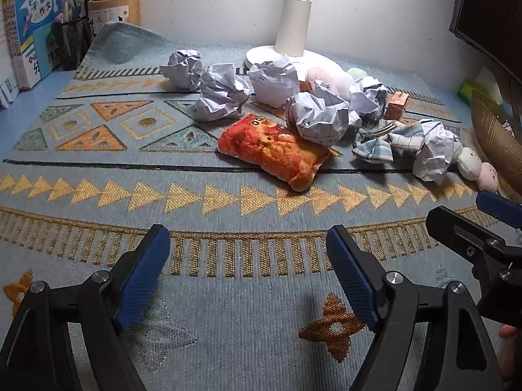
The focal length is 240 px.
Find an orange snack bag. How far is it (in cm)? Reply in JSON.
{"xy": [274, 152], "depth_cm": 18.1}
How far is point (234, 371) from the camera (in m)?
0.09
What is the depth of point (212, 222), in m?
0.15
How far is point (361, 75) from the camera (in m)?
0.29
